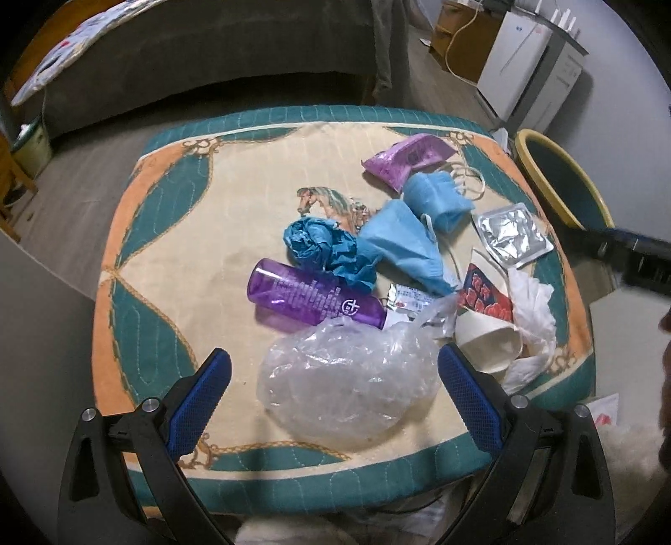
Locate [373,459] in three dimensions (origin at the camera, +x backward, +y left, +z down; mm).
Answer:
(-139, -24, 120)

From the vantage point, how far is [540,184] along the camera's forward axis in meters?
0.246

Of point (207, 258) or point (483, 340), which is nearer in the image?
point (483, 340)

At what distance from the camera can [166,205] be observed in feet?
0.681

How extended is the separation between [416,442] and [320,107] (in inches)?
14.20

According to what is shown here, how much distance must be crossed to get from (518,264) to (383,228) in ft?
0.486

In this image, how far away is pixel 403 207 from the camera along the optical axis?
19.5 centimetres

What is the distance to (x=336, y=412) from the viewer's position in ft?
0.404

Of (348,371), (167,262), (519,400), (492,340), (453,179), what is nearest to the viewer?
(519,400)

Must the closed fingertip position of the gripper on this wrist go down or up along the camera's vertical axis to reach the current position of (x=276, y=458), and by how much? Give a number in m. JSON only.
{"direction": "down", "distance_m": 0.083}

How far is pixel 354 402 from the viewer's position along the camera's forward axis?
0.122 m

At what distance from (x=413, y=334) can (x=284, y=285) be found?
83 millimetres

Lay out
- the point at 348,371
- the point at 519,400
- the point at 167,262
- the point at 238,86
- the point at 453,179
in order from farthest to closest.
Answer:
1. the point at 238,86
2. the point at 453,179
3. the point at 167,262
4. the point at 348,371
5. the point at 519,400

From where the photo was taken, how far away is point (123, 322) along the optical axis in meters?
0.157

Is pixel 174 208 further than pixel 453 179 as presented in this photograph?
No

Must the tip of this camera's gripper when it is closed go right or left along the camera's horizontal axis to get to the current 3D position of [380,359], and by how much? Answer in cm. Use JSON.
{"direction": "right", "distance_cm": 2.3}

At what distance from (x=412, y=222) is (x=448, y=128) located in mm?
211

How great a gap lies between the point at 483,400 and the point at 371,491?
0.122 metres

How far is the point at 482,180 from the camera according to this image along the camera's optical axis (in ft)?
0.842

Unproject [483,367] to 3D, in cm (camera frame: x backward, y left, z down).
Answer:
(-15.9, -10.8, 6.6)

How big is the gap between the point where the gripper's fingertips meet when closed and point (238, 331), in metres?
0.079

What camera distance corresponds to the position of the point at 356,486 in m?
0.129

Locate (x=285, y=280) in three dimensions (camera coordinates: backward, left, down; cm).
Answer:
(-16.0, 3.1, 0.2)

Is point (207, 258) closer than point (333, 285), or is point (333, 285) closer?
point (333, 285)

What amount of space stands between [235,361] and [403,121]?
12.77 inches

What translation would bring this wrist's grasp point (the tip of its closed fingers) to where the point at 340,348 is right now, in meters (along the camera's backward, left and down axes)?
(0.006, -0.003, 0.000)

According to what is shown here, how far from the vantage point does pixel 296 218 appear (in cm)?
21.7
